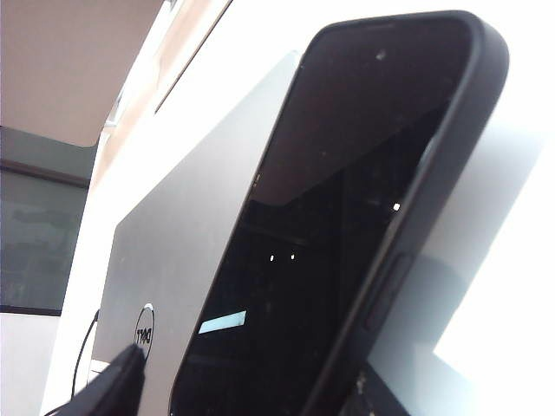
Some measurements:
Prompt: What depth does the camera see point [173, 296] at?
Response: ~19.5 cm

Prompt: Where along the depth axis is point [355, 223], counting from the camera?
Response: ~9.2 cm

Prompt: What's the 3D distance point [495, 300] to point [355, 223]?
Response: ~3.4 cm

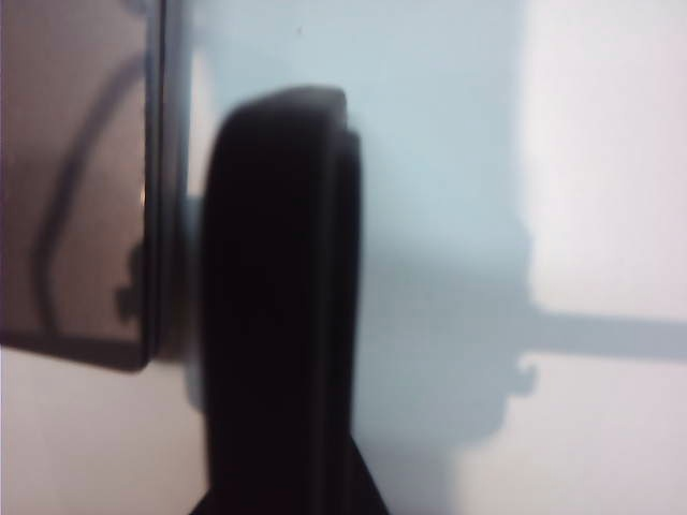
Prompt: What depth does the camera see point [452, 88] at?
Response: ~10.6 cm

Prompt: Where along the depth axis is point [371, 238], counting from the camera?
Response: ~12.1 cm

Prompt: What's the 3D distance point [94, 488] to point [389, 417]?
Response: ~10.0 cm

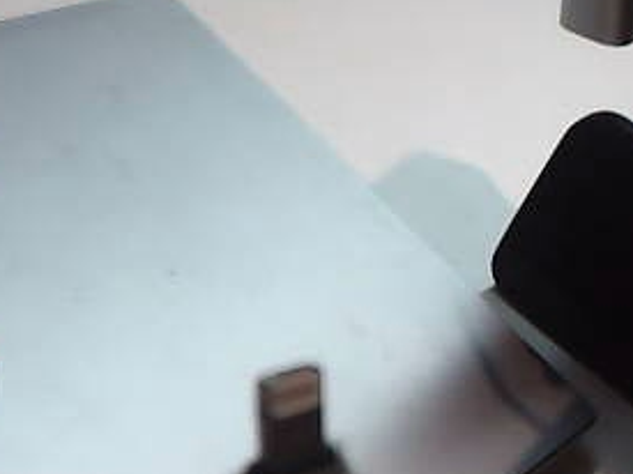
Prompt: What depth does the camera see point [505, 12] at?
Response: ~50.1 cm

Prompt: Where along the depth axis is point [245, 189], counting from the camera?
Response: ~34.5 cm

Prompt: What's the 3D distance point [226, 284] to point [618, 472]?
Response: ~13.7 cm

